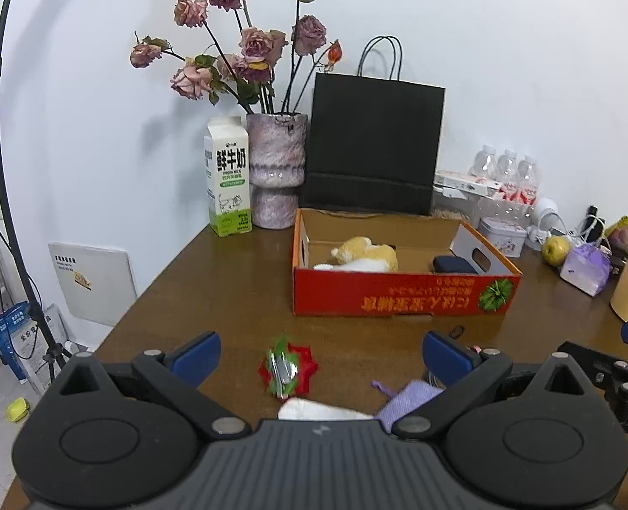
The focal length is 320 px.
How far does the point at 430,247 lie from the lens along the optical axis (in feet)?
2.024

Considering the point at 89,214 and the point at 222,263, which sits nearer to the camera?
the point at 222,263

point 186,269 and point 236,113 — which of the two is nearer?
point 186,269

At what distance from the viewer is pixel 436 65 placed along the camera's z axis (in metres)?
0.583

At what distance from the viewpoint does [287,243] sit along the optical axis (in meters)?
0.610

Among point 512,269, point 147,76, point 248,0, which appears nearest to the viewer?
point 512,269

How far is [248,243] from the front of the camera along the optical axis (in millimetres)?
607

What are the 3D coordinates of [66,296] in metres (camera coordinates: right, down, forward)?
(-1.005, 0.168, 0.989)

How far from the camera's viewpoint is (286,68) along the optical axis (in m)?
0.621

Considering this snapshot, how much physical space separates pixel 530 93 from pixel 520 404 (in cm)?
82.6

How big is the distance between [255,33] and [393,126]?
30.7 cm

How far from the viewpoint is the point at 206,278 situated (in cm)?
48.1

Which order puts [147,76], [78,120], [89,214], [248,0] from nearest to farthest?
[248,0] < [147,76] < [78,120] < [89,214]

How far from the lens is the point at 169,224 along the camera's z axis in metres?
0.818

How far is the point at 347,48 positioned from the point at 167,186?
0.567m

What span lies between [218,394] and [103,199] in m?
0.809

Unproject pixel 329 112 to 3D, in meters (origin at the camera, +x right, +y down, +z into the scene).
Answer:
(0.028, -0.273, 0.561)

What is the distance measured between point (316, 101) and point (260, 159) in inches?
6.15

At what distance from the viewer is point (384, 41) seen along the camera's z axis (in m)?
0.574

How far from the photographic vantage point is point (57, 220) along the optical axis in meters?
0.847

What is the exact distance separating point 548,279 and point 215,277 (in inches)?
25.49

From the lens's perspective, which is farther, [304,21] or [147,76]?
[147,76]

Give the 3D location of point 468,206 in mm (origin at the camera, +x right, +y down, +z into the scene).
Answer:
(327, -103, 612)
